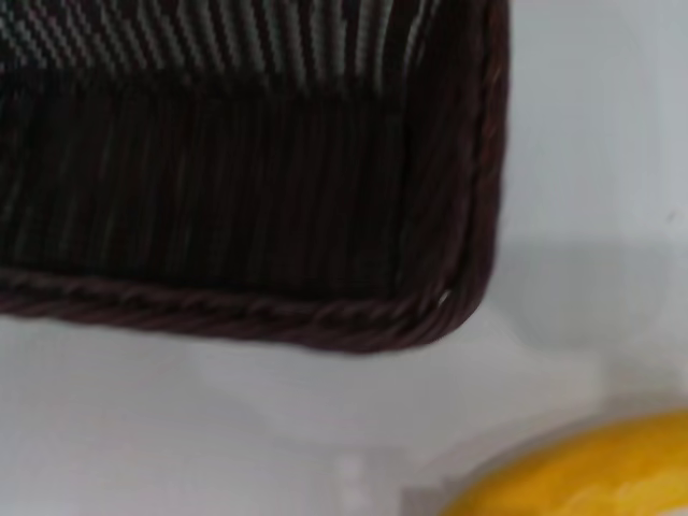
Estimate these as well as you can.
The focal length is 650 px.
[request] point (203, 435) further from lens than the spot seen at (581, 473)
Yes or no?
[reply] yes
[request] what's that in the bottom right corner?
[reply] It's a smooth, curved yellow object, only partly in view, possibly a banana.
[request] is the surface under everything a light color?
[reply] Yes, the surface is a light grey or white.
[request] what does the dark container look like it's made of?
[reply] It looks like woven wicker or a similar woven cord material.
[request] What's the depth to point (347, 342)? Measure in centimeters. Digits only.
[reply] 20.5
